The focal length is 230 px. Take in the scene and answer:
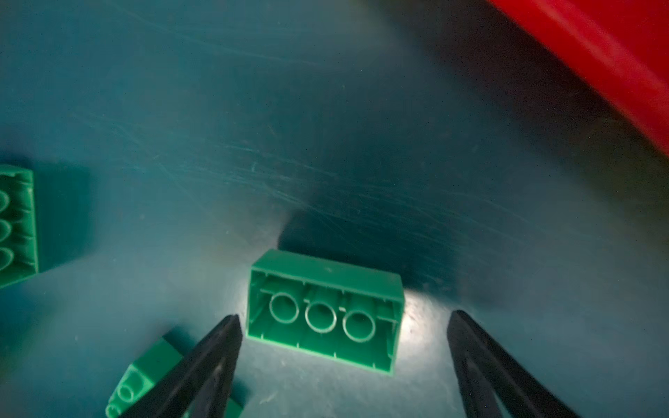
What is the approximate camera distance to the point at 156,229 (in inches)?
5.18

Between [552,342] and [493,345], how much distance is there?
6.4 cm

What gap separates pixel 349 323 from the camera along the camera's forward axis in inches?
3.77

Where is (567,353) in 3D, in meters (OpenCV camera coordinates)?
(0.107, 0.068, 0.108)

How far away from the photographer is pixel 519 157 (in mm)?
99

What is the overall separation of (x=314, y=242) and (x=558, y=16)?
112mm

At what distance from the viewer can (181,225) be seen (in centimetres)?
12.9

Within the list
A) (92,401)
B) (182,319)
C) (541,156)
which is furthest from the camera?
(92,401)

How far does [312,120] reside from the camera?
11.0 centimetres

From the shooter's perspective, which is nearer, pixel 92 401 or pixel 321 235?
pixel 321 235

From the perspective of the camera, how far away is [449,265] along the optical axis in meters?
0.110

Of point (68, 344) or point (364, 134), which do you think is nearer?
point (364, 134)

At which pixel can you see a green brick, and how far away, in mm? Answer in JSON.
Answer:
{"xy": [326, 311], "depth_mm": 99}

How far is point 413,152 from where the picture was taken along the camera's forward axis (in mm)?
105

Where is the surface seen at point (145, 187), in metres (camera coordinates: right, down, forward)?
(-0.104, -0.005, 0.129)

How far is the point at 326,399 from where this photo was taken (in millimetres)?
131

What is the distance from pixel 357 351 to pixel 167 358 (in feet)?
0.370

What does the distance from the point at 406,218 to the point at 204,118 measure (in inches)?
4.31
